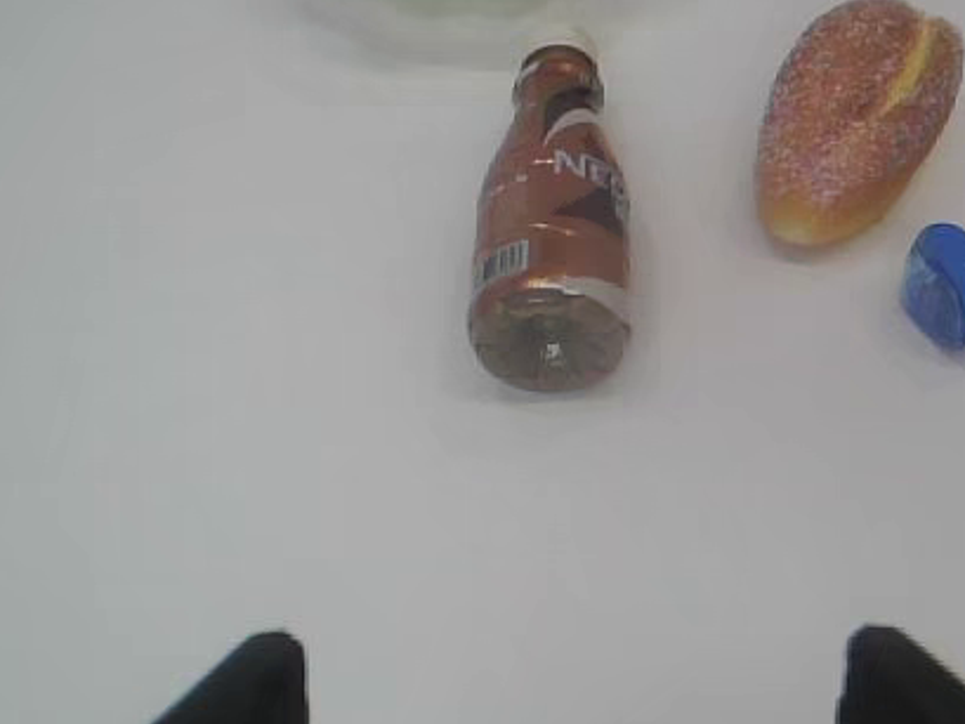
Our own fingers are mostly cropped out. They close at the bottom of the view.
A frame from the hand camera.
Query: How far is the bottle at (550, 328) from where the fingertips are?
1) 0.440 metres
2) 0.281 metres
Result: 2) 0.281 metres
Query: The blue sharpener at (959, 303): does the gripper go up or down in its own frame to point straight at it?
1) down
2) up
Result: 1) down
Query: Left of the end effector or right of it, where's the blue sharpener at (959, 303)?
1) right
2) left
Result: 1) right
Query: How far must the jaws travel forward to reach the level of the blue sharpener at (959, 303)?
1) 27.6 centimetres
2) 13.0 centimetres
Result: 1) 27.6 centimetres
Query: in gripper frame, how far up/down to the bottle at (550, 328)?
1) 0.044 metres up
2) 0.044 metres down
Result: 2) 0.044 metres down
